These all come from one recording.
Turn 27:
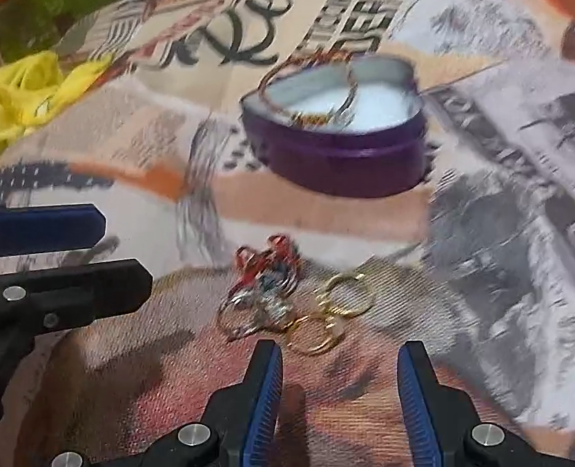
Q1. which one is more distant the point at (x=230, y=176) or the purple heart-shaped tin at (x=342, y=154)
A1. The point at (x=230, y=176)

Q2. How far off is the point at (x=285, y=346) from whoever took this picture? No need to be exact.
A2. 15 cm

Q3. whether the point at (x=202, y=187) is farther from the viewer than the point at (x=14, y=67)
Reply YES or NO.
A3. NO

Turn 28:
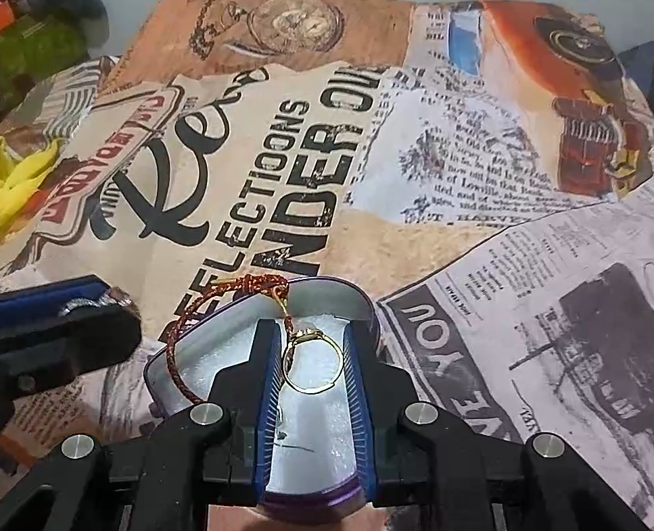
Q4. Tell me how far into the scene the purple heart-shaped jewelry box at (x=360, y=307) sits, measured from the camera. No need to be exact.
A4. 17 cm

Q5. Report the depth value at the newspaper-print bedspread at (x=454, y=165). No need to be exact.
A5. 28 cm

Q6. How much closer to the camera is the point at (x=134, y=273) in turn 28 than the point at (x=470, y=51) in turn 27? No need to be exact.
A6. 6 cm

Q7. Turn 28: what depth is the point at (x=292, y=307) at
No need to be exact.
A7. 18 cm

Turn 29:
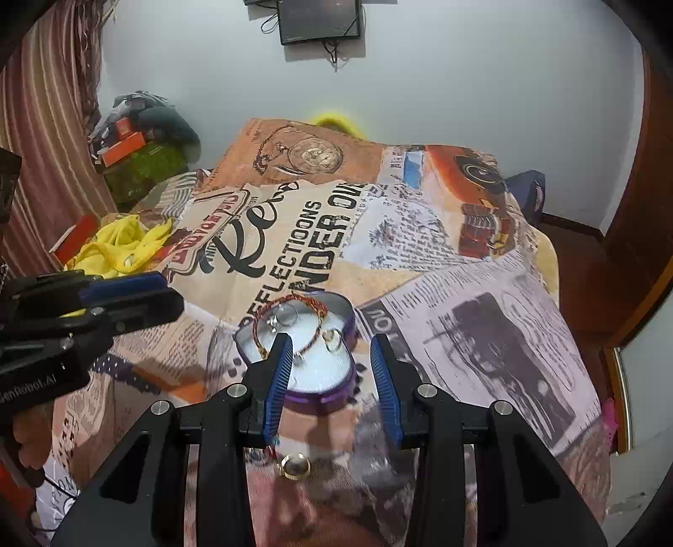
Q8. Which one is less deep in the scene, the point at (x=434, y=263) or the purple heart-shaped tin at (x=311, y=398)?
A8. The purple heart-shaped tin at (x=311, y=398)

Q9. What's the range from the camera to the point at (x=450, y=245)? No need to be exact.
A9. 33 cm

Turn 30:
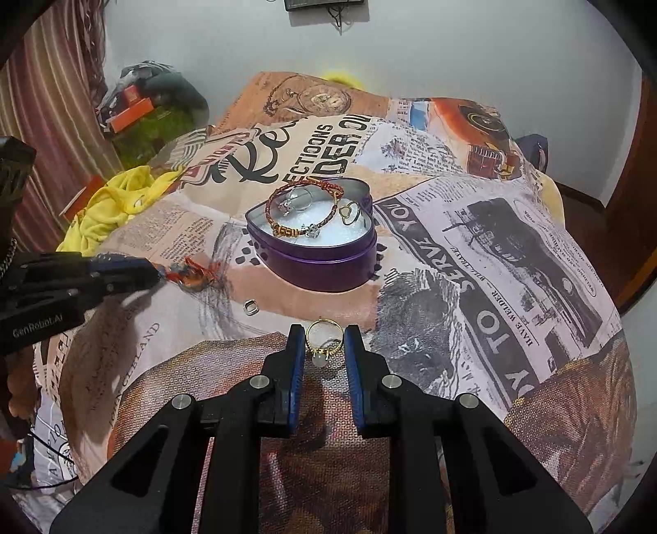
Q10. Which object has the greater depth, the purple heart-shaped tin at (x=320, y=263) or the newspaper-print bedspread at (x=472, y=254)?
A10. The newspaper-print bedspread

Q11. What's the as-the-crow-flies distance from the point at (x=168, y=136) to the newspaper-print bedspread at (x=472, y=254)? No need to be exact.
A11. 174 cm

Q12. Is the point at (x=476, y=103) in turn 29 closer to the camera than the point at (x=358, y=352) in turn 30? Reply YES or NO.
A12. NO

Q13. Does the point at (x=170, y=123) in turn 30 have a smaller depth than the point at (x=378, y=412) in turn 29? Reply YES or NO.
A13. NO

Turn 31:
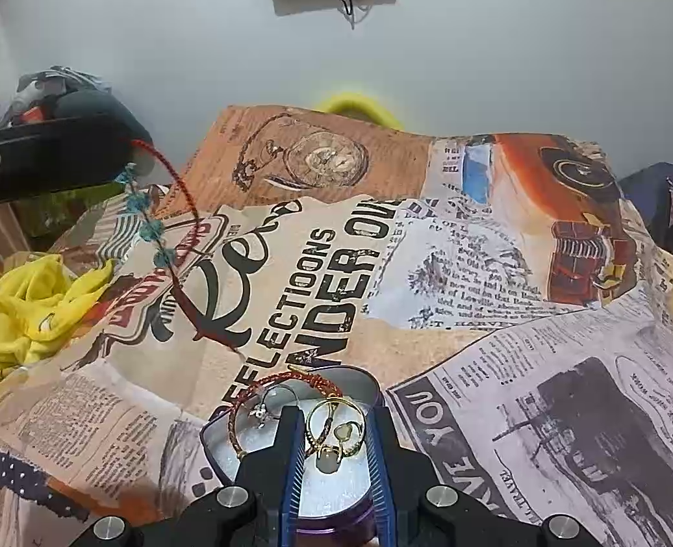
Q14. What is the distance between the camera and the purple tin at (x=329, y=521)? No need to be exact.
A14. 14 cm

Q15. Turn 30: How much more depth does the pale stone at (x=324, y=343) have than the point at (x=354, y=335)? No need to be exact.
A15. 3 cm

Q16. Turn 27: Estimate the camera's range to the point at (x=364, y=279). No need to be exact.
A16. 17 cm

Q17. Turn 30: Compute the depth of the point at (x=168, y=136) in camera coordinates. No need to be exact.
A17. 123 cm

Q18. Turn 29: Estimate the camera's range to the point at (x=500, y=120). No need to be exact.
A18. 96 cm

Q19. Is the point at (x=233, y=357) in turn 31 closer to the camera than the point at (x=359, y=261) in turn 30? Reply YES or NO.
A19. NO

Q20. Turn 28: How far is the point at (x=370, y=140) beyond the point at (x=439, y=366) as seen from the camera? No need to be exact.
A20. 10 cm

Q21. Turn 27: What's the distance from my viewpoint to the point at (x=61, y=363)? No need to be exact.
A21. 14 cm

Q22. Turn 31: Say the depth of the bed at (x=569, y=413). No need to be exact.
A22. 20 cm

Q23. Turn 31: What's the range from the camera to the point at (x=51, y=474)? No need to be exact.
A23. 17 cm

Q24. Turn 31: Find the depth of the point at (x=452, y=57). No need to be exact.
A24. 117 cm

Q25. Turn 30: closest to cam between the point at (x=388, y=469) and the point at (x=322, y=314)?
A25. The point at (x=388, y=469)

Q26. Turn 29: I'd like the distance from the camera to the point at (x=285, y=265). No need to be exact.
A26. 30 cm

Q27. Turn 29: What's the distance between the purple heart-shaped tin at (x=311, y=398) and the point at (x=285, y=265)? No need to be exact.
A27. 18 cm

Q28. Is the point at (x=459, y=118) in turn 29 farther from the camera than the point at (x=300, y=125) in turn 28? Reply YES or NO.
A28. YES

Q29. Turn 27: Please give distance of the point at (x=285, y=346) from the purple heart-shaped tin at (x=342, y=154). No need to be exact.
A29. 8 cm

